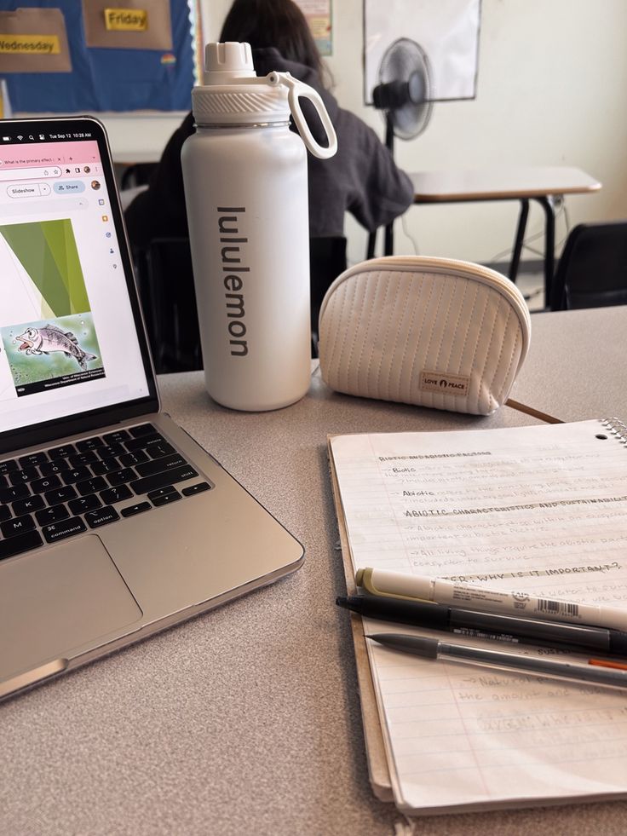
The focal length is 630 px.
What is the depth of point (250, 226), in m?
0.507
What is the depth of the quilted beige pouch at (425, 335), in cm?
54.1
